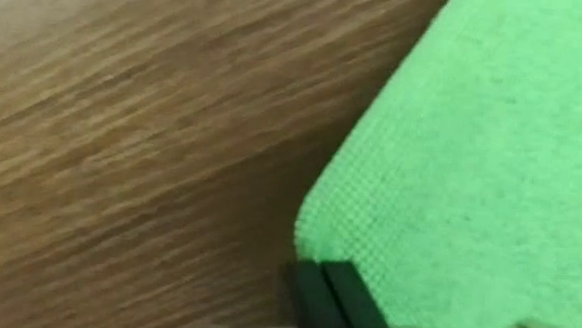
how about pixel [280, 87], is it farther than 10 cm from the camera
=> Yep.
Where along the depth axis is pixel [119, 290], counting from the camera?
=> ~25.7 cm.
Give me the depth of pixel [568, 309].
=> ~25.1 cm.
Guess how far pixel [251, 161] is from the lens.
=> ~25.6 cm.
